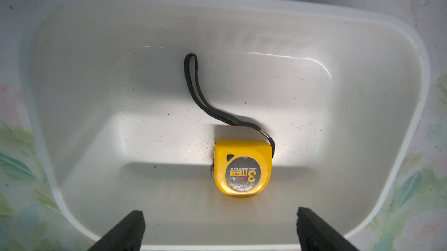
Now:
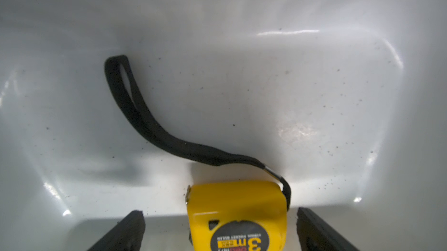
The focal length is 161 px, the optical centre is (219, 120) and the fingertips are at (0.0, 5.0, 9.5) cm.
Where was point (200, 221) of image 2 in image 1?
[222, 154]
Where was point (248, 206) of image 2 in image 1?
[251, 148]
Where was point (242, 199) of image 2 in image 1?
[247, 145]
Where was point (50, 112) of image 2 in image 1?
[139, 79]
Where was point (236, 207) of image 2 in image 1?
[244, 148]
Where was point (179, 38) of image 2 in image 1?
[225, 49]
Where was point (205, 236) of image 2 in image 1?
[223, 165]
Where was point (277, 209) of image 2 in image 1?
[267, 153]
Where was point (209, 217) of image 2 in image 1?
[228, 152]
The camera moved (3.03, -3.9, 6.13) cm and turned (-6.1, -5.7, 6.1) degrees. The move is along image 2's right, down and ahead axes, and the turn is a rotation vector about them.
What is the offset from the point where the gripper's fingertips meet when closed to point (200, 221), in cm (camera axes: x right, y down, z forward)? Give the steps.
In image 1: (222, 154)
Lens distortion: small
With the camera's turn undone = (222, 154) rotated by (6.1, 5.7, -6.1) degrees = (241, 135)
Disparity in y = 135 − 221 = -86 px
Pixels from centre = 135 − 120 = 15 px
Depth = (focal length × move down − pixels from centre × move ahead) ÷ disparity = (161 × (-3.9) − 15 × 6.13) ÷ (-86) = (-627.9 − 91.95) ÷ (-86) = -719.85 ÷ (-86) = 8.4 cm
Right of the camera ≈ -1.0 cm
Down from the camera ≈ 4.9 cm
Offset = (right, down, depth) − fingertips = (-1.0, 4.9, 8.4) − (0.0, 5.0, 9.5) = (-1.0, -0.1, -1.1) cm
If I closed now, would that point be between the fingertips? yes
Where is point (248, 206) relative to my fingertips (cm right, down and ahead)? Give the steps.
In image 1: (251, 148)
Lens distortion: small
With the camera's turn undone = (251, 148) rotated by (6.1, 5.7, -6.1) degrees = (269, 127)
Disparity in y = 127 − 206 = -79 px
Pixels from centre = 127 − 120 = 7 px
Depth = (focal length × move down − pixels from centre × move ahead) ÷ disparity = (161 × (-3.9) − 7 × 6.13) ÷ (-79) = (-627.9 − 42.91) ÷ (-79) = -670.81 ÷ (-79) = 8.5 cm
Right of the camera ≈ 1.5 cm
Down from the camera ≈ 4.2 cm
Offset = (right, down, depth) − fingertips = (1.5, 4.2, 8.5) − (0.0, 5.0, 9.5) = (1.5, -0.8, -1.0) cm
If I closed now, would that point be between the fingertips? maybe
